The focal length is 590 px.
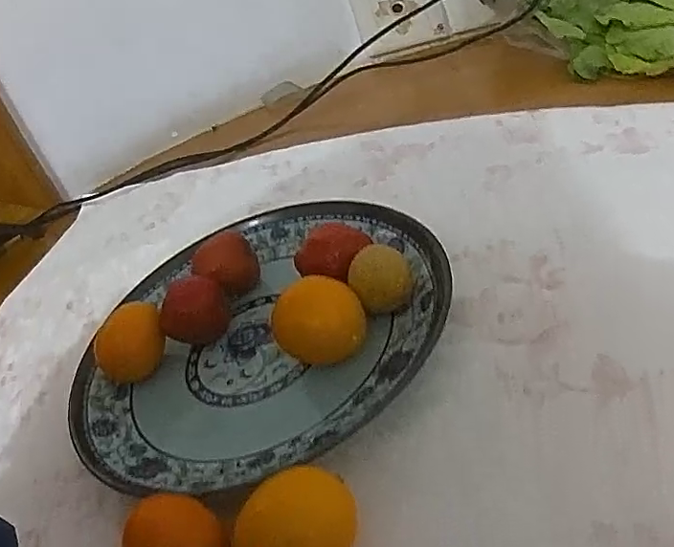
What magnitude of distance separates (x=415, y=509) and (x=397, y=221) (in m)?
0.141

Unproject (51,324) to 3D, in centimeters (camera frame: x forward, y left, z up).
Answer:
(35.6, 18.8, -2.5)

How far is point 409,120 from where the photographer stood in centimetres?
43.0

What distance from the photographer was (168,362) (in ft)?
0.875

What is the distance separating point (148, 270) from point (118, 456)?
163mm

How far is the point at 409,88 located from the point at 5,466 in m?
0.410

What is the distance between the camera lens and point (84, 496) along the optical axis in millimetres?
222

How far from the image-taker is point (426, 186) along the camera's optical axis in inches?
12.92

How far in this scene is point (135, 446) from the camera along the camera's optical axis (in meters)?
0.226

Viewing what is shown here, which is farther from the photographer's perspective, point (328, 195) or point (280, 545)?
point (328, 195)

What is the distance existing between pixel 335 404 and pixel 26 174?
18.35 inches

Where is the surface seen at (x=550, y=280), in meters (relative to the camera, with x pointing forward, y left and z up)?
(0.236, -0.089, 0.000)

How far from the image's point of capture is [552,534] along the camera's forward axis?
151mm

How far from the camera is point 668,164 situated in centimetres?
28.0

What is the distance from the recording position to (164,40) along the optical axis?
52.2 cm

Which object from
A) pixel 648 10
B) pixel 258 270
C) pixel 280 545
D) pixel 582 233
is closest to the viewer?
pixel 280 545

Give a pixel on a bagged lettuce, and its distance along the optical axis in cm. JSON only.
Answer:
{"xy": [659, 18], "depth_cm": 38.0}

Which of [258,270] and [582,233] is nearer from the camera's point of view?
[582,233]
